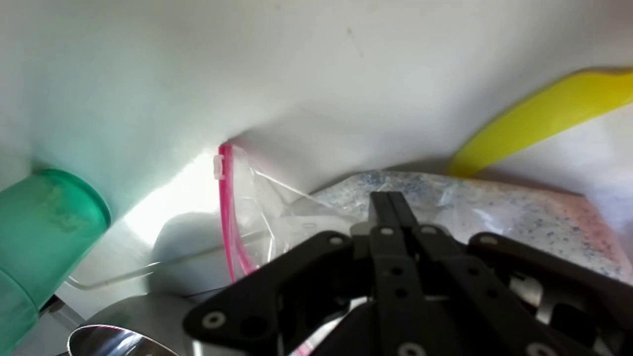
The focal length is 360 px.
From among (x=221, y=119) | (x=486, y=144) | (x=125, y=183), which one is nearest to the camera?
(x=486, y=144)

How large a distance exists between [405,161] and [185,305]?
207mm

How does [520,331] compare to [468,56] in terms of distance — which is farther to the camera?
[468,56]

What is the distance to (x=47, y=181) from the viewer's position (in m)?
0.250

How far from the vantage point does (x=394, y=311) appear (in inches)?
3.21

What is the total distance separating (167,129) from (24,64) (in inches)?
3.59

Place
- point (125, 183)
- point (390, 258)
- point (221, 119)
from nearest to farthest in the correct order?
point (390, 258), point (221, 119), point (125, 183)

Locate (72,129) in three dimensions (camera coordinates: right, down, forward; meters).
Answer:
(-0.161, -0.032, 0.237)

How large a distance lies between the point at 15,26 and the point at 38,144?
82 millimetres

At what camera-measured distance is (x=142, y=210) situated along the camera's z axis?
26.7cm

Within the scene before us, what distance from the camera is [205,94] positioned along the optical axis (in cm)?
20.2

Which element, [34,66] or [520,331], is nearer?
[520,331]

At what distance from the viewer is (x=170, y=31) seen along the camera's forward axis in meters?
0.186

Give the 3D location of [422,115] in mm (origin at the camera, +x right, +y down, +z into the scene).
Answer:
(52, -32, 183)

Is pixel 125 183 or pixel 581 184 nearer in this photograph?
pixel 581 184

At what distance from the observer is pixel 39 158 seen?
0.849 feet

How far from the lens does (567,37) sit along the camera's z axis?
0.498ft

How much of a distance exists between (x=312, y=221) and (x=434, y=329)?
144 millimetres

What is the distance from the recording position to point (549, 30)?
152 mm

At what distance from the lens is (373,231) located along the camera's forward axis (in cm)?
12.8

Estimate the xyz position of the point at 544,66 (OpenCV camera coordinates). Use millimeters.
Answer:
(99, -50, 160)

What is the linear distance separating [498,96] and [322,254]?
11.9cm
